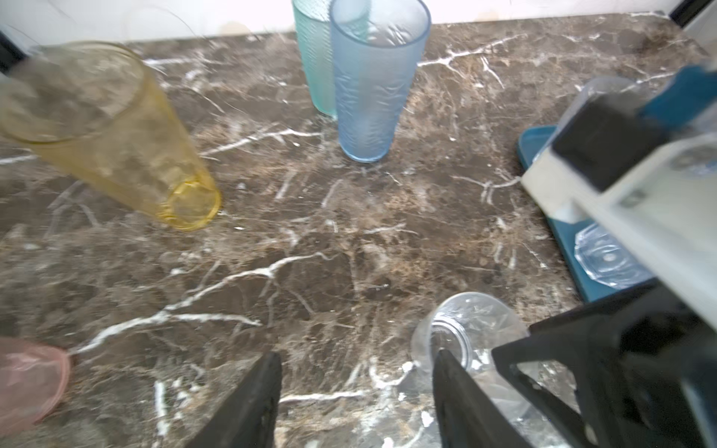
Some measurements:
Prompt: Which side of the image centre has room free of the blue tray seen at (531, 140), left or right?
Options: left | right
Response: left

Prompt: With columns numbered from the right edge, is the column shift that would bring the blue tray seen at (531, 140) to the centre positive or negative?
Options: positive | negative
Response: positive

